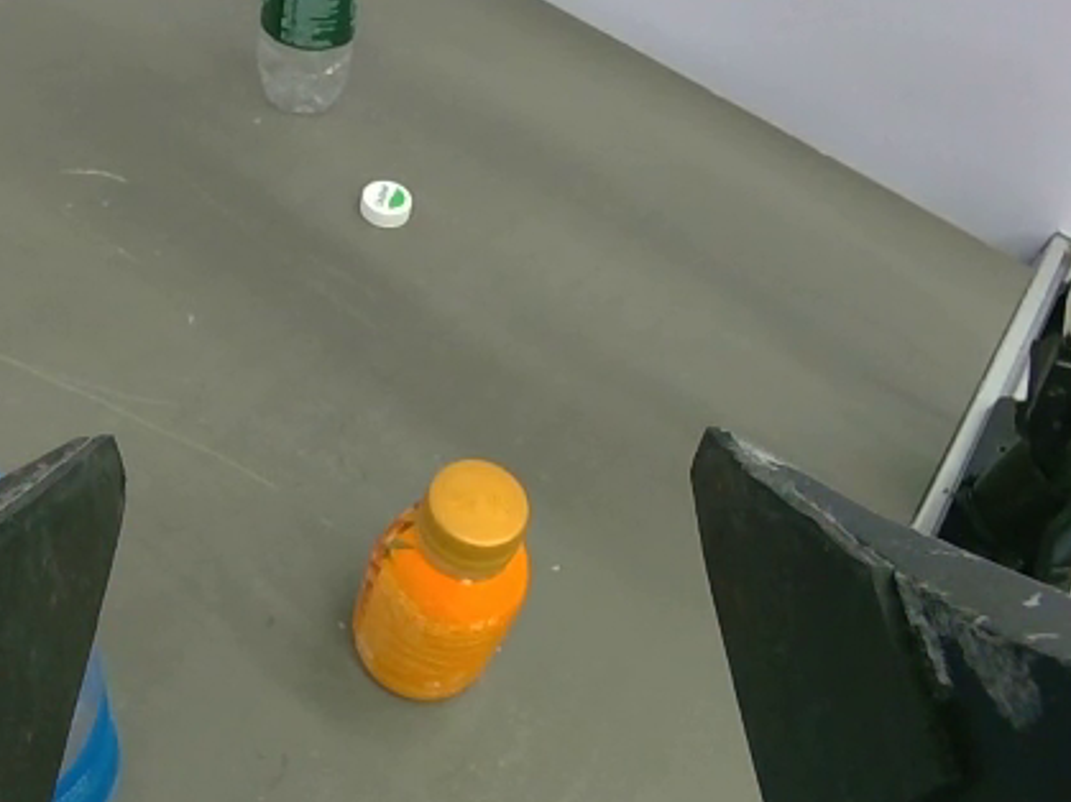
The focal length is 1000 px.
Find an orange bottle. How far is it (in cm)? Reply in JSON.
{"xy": [438, 598], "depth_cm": 37.8}
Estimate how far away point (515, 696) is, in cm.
44.8
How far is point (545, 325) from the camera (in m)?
0.603
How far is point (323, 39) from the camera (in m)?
0.651
